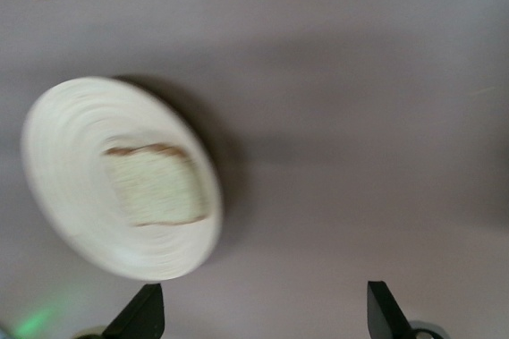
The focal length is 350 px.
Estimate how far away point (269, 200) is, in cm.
46.1
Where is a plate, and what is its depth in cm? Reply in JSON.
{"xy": [63, 171], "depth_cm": 50.1}
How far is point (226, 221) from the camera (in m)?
0.49
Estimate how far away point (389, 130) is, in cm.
38.0
